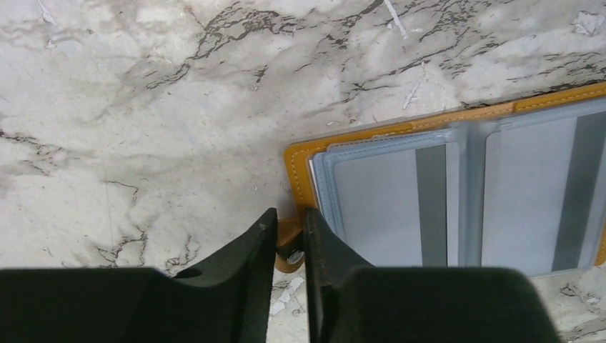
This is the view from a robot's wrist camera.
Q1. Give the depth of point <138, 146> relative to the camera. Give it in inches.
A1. Approximately 5.6 in

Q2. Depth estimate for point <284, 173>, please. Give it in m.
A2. Approximately 0.148 m

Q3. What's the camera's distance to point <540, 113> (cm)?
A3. Approximately 13.4 cm

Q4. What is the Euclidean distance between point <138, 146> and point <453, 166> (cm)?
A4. Approximately 14.4 cm

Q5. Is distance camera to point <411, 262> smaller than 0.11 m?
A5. No

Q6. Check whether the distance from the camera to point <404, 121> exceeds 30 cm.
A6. No

